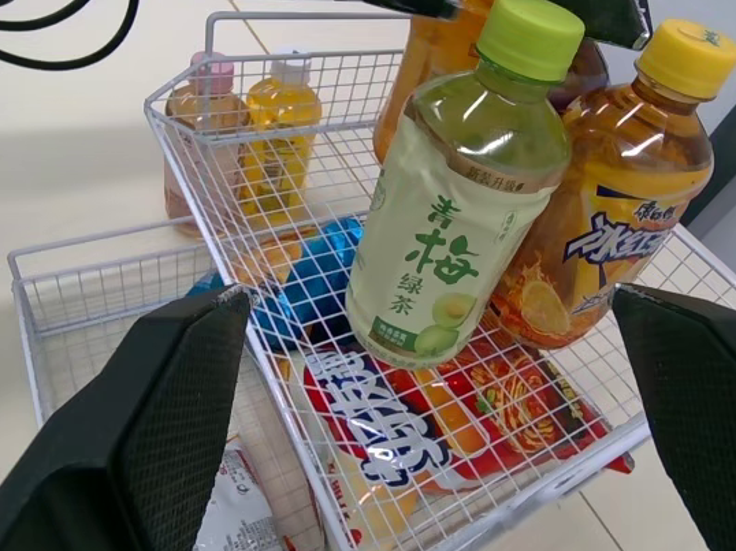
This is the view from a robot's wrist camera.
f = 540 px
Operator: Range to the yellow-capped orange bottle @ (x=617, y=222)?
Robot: roughly 19.8 centimeters
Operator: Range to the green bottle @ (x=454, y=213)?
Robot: roughly 17.6 centimeters
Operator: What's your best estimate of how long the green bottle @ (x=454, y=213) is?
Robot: roughly 14.9 centimeters
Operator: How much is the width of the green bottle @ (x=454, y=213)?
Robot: roughly 5.7 centimeters
